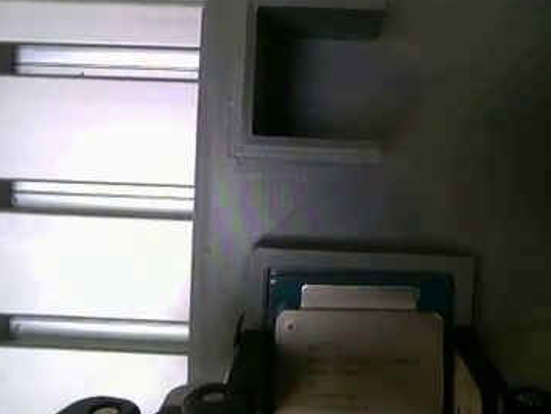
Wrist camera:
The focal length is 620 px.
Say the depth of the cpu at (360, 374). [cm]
around 15.6 centimetres
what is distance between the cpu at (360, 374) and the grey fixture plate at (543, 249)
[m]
around 0.062 metres
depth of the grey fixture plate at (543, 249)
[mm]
around 167 millimetres
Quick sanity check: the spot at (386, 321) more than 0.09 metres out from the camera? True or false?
true
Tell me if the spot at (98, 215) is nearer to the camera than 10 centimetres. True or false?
false
